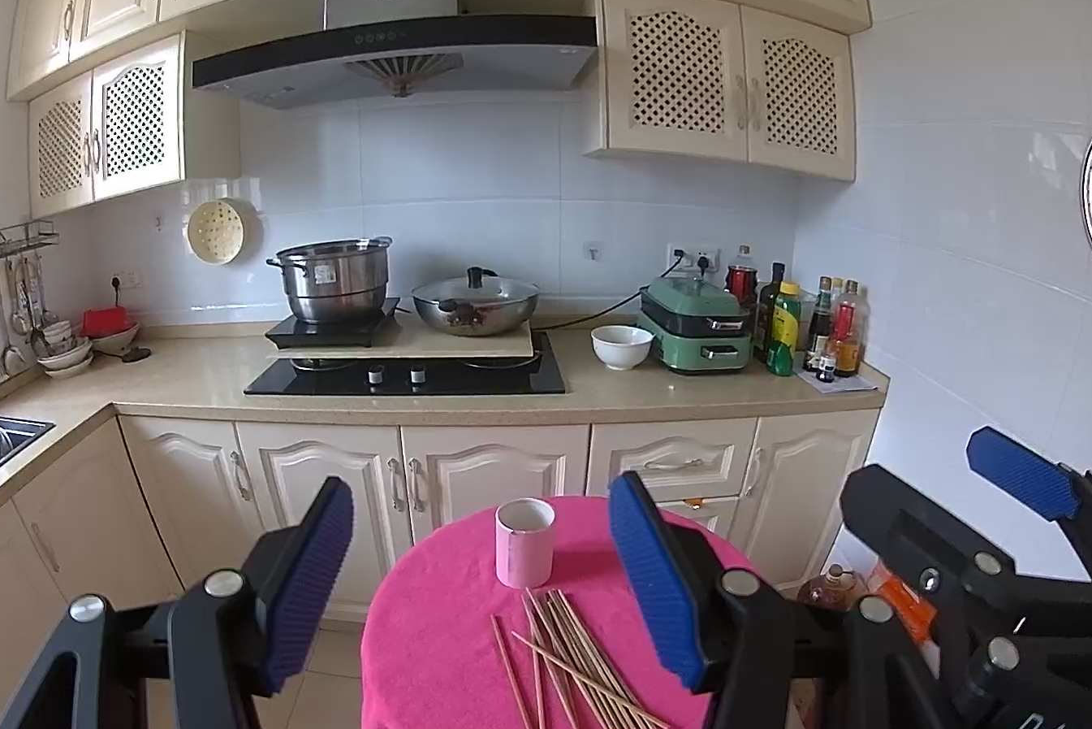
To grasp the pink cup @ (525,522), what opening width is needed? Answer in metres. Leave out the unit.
0.076
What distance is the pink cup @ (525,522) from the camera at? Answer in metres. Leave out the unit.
0.681
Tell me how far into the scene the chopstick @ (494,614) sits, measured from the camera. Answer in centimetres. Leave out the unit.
60.7
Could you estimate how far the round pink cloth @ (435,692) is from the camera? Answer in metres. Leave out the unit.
0.485
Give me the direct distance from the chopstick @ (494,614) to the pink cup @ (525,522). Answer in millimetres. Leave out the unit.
140
